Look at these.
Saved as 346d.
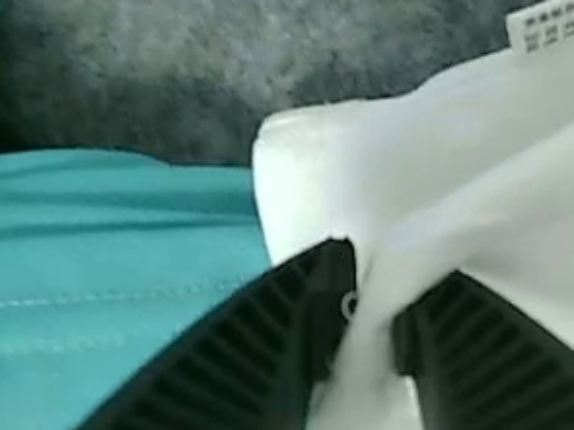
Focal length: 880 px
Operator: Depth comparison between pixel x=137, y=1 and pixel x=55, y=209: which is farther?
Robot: Pixel x=137, y=1
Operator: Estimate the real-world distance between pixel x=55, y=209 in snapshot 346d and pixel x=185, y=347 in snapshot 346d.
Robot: 5.4 cm
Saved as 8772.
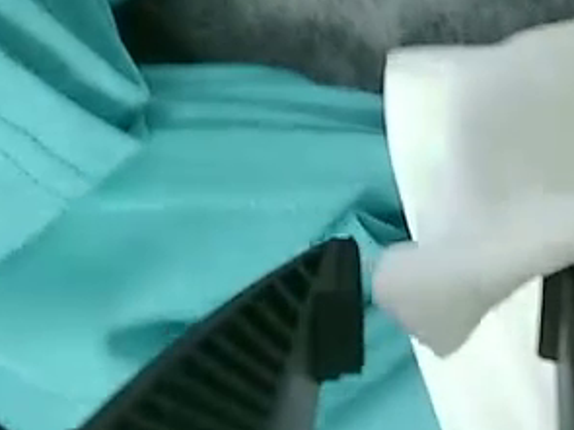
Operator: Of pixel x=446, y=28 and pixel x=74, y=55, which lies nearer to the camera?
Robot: Pixel x=74, y=55
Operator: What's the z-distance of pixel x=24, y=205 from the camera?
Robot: 19.4 cm
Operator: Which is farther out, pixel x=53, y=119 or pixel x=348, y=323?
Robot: Pixel x=53, y=119
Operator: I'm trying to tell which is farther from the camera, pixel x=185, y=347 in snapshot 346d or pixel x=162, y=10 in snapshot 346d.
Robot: Pixel x=162, y=10 in snapshot 346d
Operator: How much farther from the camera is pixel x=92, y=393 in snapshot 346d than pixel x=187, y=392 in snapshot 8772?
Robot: 4.4 cm
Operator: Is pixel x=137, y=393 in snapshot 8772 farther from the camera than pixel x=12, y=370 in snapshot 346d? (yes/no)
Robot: No
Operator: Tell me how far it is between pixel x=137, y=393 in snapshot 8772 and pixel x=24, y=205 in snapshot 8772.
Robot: 10.2 cm
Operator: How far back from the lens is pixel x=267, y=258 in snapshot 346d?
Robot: 15.3 cm
